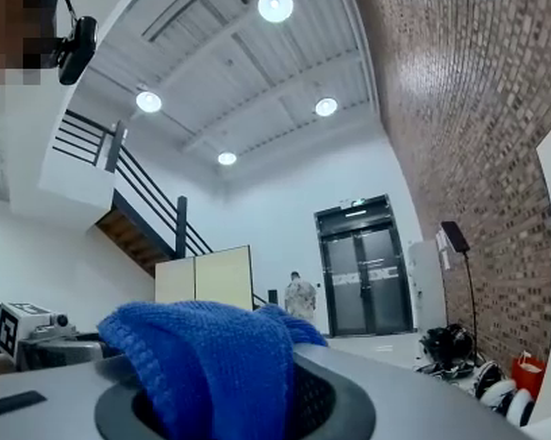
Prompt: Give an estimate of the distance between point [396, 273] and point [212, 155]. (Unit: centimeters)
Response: 633.4 cm.

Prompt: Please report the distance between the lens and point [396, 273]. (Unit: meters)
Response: 4.311 m.

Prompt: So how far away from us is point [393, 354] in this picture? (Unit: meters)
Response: 2.767 m.

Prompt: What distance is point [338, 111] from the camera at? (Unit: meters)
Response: 5.681 m.

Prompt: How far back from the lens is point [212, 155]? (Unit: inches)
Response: 260.7 in.

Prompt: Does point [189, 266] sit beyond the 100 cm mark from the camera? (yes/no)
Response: Yes.

